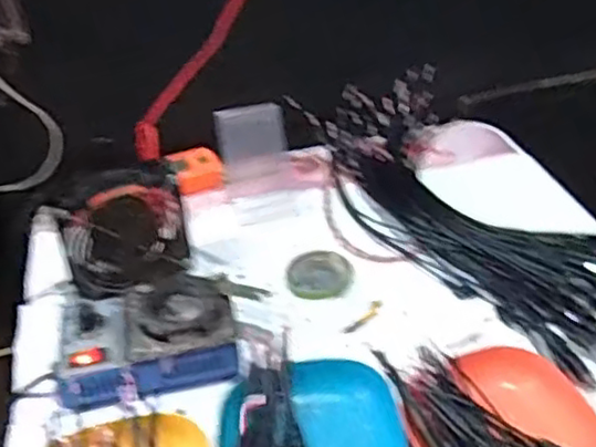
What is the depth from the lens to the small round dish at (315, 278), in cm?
74.6
